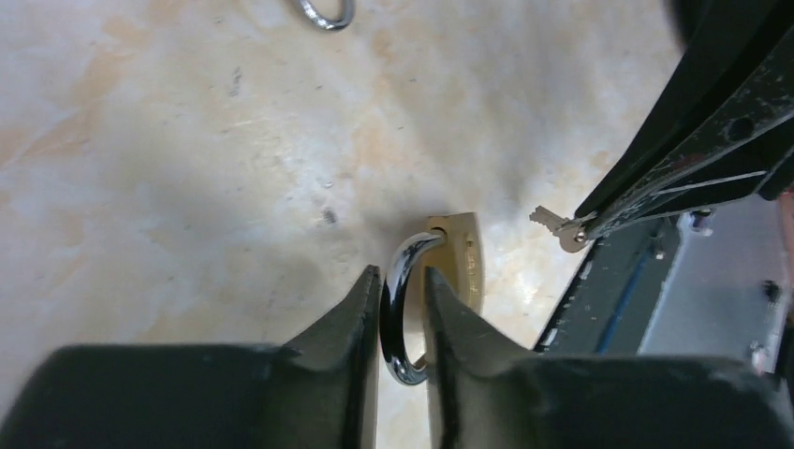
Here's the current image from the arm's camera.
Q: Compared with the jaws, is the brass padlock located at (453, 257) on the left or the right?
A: Pretty sure it's right.
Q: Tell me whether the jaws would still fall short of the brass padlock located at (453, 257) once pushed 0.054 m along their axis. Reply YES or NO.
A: NO
